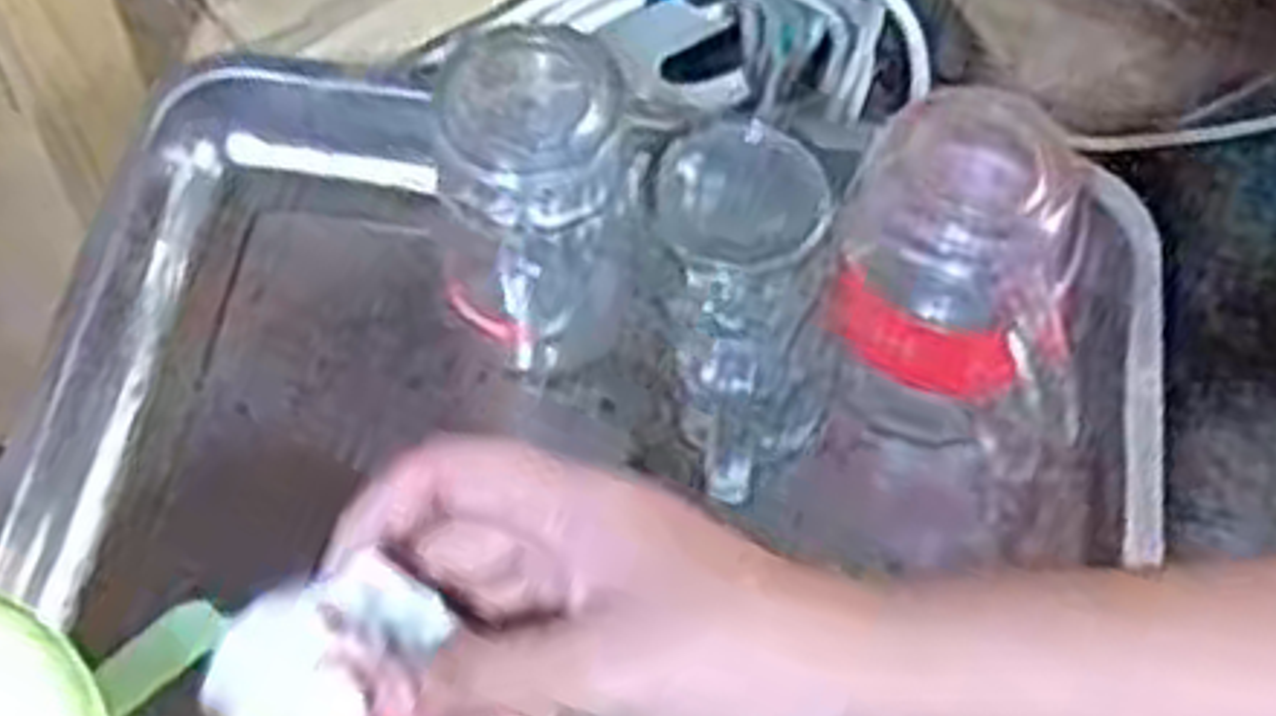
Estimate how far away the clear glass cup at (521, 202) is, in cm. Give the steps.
Edges: (526, 26), (546, 383)
True span ≈ 12.6 cm
Span in pixels = √((546 − 526)² + (383 − 26)²) = 358 px
Focal length ≈ 1850 px
Depth = focal length × true span ÷ span in pixels = 1850 × 12.6 ÷ 358 = 65.1 cm
